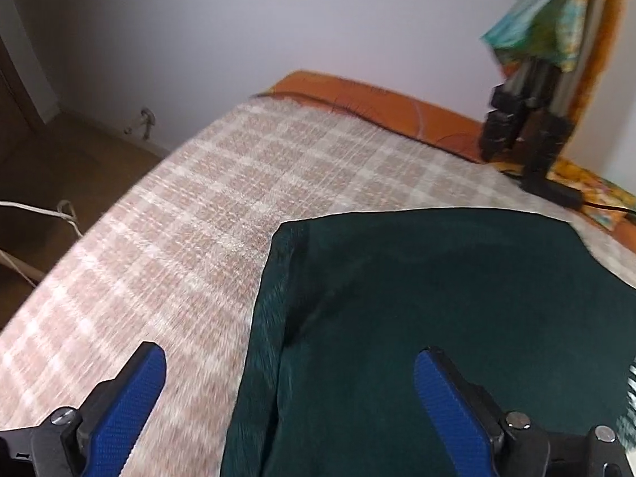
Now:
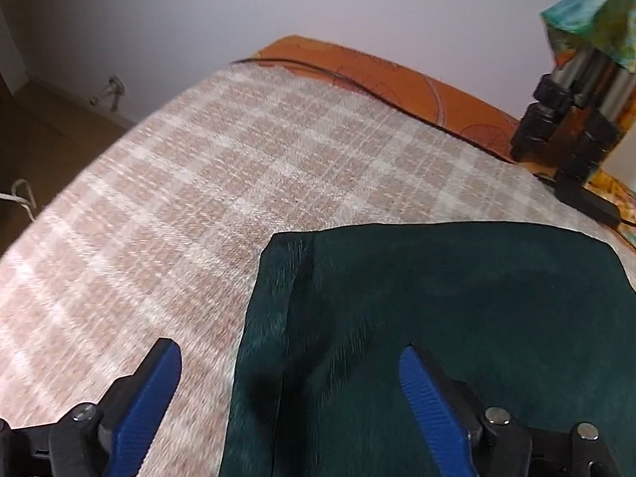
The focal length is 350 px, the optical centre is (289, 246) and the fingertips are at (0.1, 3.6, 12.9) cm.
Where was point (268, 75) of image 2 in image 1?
[279, 107]
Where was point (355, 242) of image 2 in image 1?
[339, 225]
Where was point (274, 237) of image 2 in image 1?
[281, 225]
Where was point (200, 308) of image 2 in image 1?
[229, 277]
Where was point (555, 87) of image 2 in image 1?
[507, 95]
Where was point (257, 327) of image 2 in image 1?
[269, 286]
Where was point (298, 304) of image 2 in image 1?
[297, 268]
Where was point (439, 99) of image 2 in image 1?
[421, 116]
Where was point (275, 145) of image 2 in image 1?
[284, 162]
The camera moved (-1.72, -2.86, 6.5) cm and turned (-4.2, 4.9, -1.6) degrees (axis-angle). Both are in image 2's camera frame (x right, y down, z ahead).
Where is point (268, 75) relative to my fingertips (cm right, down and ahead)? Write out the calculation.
In image 1: (279, 107)
Lens distortion: too large to triangulate
Depth ≈ 26.8 cm
Right of the camera ≈ -1.7 cm
Down from the camera ≈ -14.4 cm
From the fingertips = (right, down, depth) - fingertips = (-1.7, -14.4, 26.8) - (0.1, 3.6, 12.9) = (-1.8, -18.0, 13.9) cm
Would the fingertips close on that exact spot? no
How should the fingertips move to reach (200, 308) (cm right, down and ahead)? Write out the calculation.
In image 1: (229, 277)
Lens distortion: small
With the camera's turn undone = (229, 277) rotated by (4.2, -4.9, 1.6) degrees = (197, 249)
Disparity in y = 249 - 308 = -59 px
Pixels from centre = 249 - 246 = 3 px
Depth = (focal length * move down - pixels from centre * move ahead) / disparity = (350 * (-2.86) - 3 * 6.5) / (-59) = (-1001 - 19.5) / (-59) = -1020.5 / (-59) = 17.3 cm
Right of the camera ≈ -4.6 cm
Down from the camera ≈ 3.1 cm
From the fingertips = (right, down, depth) - fingertips = (-4.6, 3.1, 17.3) - (0.1, 3.6, 12.9) = (-4.7, -0.5, 4.4) cm
Would the fingertips close on that exact spot? no
